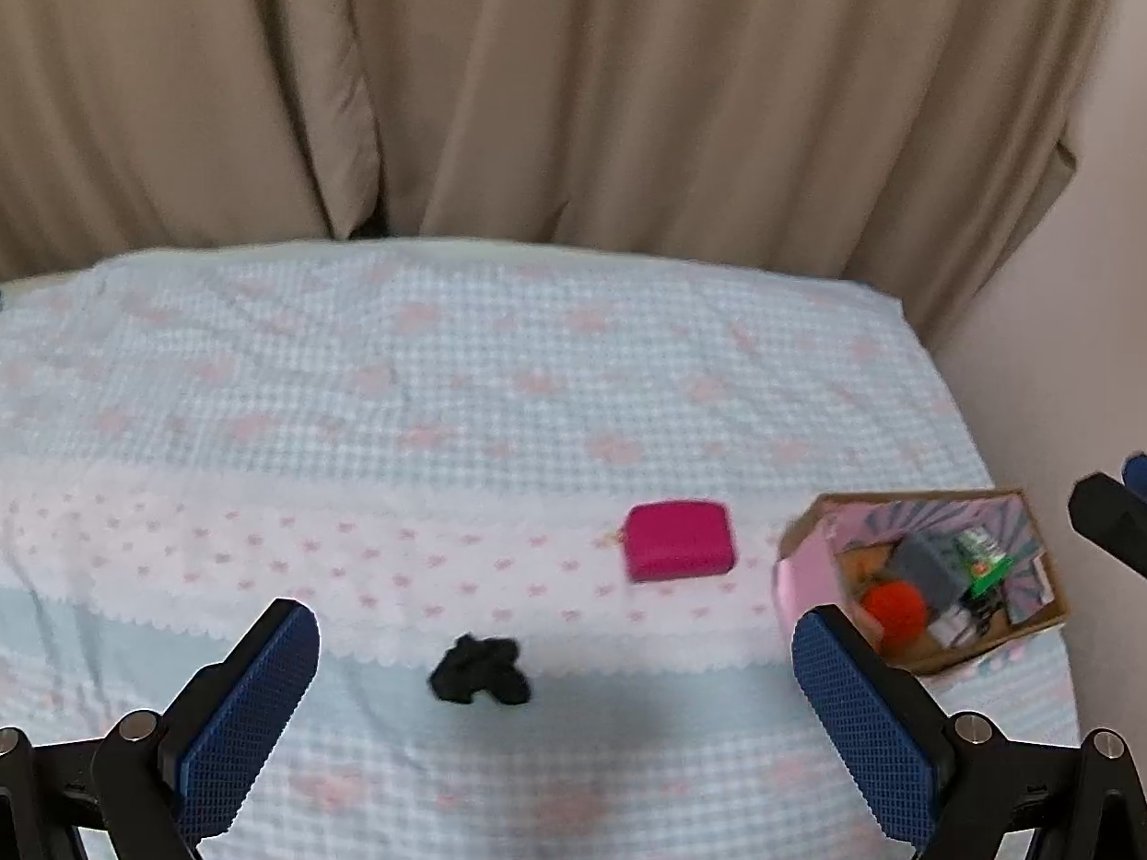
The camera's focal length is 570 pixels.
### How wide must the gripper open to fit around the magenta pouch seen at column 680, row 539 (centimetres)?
Around 7.5 centimetres

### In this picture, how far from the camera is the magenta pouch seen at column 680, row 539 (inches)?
Around 20.4 inches

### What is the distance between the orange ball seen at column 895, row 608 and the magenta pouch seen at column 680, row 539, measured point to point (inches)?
Around 9.2 inches

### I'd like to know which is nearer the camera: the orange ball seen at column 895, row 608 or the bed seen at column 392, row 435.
The orange ball

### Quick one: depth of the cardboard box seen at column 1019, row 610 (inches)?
Around 19.4 inches

